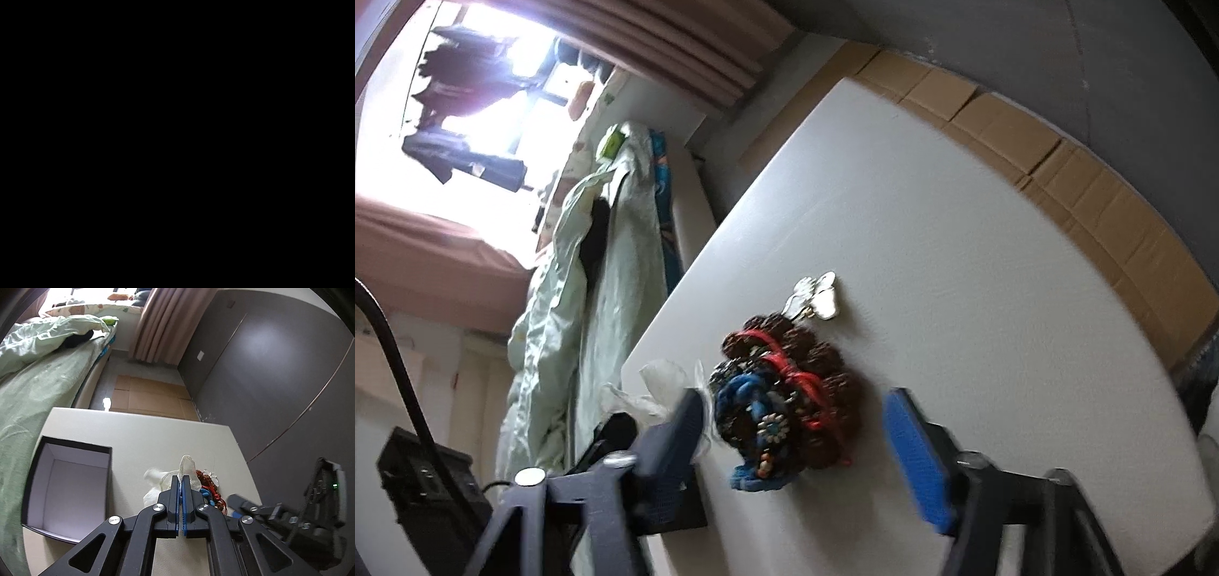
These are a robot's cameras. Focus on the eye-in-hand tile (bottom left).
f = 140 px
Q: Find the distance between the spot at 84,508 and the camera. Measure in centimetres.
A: 13.4 cm
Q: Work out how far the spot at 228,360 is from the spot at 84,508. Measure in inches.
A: 40.7 in
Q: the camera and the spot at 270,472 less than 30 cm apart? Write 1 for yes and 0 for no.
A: 0
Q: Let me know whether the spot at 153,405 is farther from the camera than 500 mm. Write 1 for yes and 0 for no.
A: 1
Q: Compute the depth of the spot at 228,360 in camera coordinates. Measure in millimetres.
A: 844 mm
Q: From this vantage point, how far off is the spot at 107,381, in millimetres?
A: 1026 mm
